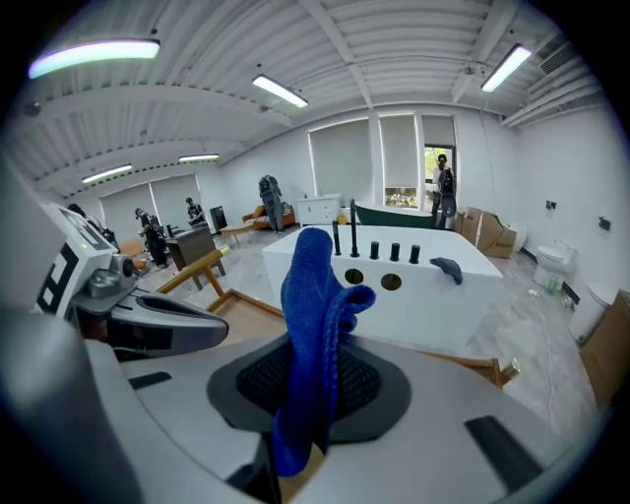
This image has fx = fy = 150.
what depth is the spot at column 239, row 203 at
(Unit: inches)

About 190.7 inches from the camera.

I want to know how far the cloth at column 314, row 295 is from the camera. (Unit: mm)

Approximately 96 millimeters.

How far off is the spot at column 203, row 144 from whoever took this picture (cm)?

282.7 centimeters.

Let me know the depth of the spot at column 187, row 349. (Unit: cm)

9.3 centimeters or so.

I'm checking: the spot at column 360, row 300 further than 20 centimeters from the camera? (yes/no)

no

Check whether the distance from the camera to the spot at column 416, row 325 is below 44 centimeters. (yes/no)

no

